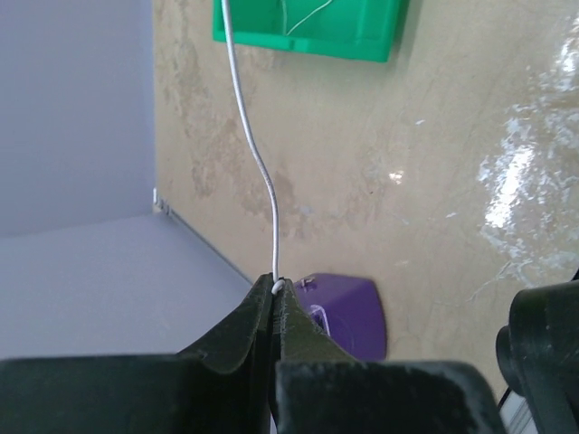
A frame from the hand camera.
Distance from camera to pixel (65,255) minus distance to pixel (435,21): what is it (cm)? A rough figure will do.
37
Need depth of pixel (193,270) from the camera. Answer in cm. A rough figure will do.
65
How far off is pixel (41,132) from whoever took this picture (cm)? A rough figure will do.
62
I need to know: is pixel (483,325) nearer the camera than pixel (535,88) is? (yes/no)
no
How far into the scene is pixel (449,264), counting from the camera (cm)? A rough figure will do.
30
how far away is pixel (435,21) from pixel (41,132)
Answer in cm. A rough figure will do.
66
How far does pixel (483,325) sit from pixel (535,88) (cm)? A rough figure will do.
18
